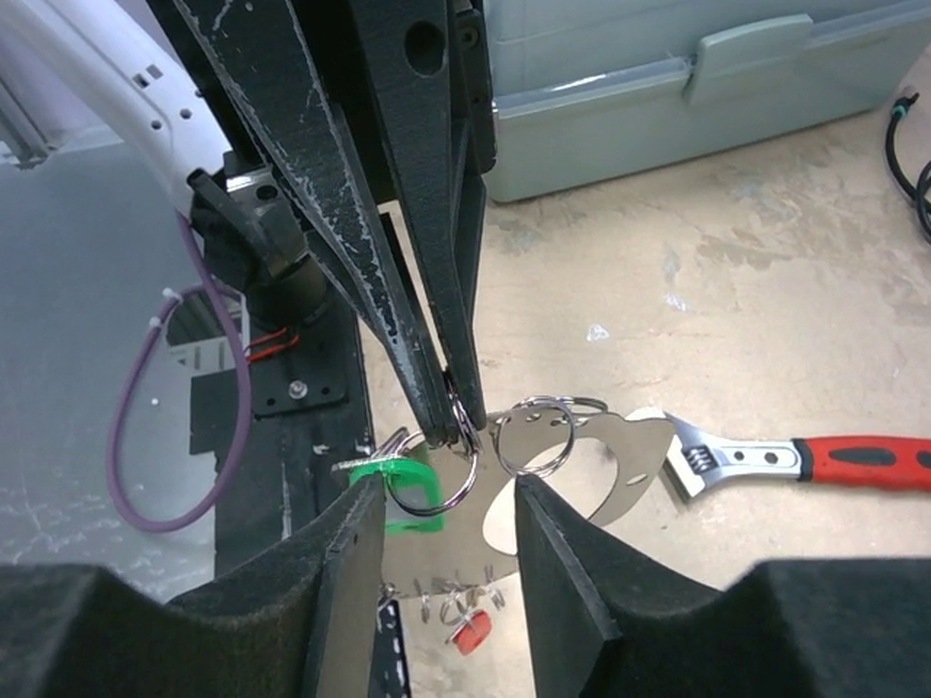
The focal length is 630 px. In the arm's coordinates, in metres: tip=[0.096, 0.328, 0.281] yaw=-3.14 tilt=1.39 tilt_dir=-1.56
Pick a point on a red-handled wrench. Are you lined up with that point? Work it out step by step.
Red-handled wrench: at (864, 461)
Spot straight below the gripper: (456, 498)
Offset right in the picture ≈ 0.245 m
Offset up in the picture ≈ 0.103 m
Picture right, in the arm's axes = (cos(yaw), sin(yaw)) = (cos(-3.14), sin(-3.14)) = (-1.000, -0.002)
Picture up, in the arm's axes = (-sin(yaw), cos(yaw)) = (0.002, -1.000)
Move = offset right × picture right + offset up × picture up = 0.245 × (-1.000, -0.002) + 0.103 × (0.002, -1.000) = (-0.245, -0.103) m
Target = tip + move = (0.096, 0.328) + (-0.245, -0.103) = (-0.149, 0.225) m
Length of the move = √((-0.245)² + (-0.103)²) = 0.266 m
Lined up (within 0.02 m)? 0.266 ≥ 0.02, so no
